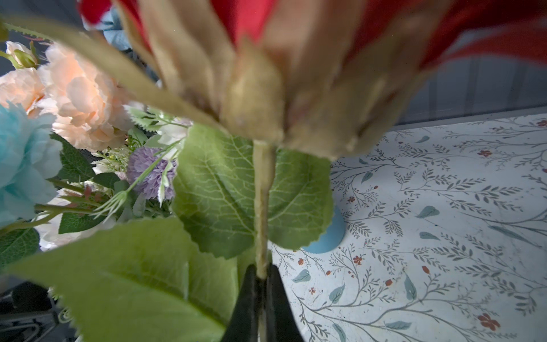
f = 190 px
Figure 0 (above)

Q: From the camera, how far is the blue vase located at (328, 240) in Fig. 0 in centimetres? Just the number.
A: 32.4
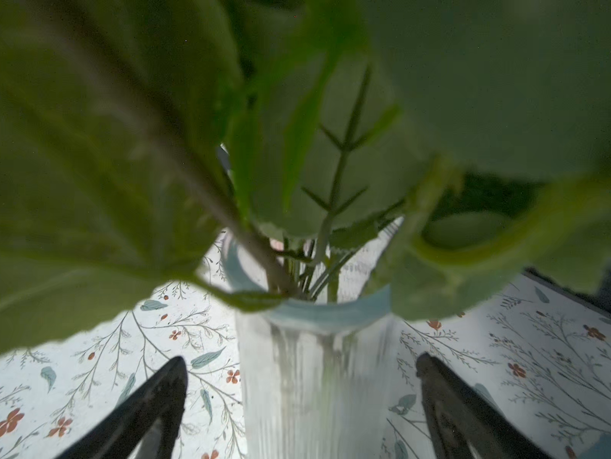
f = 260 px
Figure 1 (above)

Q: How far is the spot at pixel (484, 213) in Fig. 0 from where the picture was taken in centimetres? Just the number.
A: 27.2
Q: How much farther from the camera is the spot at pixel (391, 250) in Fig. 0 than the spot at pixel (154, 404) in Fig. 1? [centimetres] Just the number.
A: 22.1
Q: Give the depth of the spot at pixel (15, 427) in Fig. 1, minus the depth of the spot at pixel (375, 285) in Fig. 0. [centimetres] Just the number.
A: -6.2
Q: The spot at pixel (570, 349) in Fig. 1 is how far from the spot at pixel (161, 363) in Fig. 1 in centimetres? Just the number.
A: 43.4
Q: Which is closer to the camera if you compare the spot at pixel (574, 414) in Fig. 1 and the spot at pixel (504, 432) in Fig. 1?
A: spot at pixel (504, 432) in Fig. 1
